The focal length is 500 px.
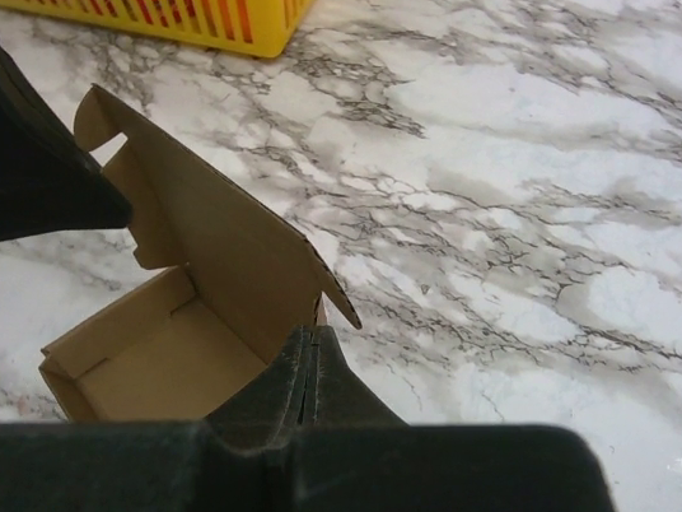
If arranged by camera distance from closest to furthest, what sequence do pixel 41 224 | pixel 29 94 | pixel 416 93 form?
1. pixel 29 94
2. pixel 41 224
3. pixel 416 93

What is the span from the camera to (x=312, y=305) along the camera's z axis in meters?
0.165

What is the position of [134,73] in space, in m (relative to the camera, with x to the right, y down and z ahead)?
(-0.164, -0.145, 0.397)

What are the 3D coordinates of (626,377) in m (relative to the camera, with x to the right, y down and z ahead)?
(0.150, 0.064, 0.259)

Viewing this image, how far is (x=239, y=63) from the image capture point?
398mm

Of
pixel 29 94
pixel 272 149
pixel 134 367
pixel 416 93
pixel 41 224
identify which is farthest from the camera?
pixel 416 93

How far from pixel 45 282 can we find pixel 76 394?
9.2cm

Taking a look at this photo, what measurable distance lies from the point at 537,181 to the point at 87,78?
1.145 ft

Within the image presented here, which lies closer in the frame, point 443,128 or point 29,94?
point 29,94

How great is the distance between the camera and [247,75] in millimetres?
389

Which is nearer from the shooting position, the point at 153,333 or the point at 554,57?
the point at 153,333

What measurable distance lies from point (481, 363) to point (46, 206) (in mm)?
218

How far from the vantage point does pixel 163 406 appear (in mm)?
248

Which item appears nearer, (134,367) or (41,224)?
(41,224)

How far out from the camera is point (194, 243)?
23.0 centimetres

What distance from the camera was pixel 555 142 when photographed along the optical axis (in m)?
0.344

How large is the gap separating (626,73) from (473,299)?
23.0cm

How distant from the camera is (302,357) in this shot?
0.117m

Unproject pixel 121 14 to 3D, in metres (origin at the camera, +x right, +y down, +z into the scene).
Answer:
(-0.173, -0.190, 0.395)

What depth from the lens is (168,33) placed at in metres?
0.398

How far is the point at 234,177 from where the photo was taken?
337 millimetres

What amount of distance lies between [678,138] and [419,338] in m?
0.235

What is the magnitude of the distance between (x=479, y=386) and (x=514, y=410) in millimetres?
21
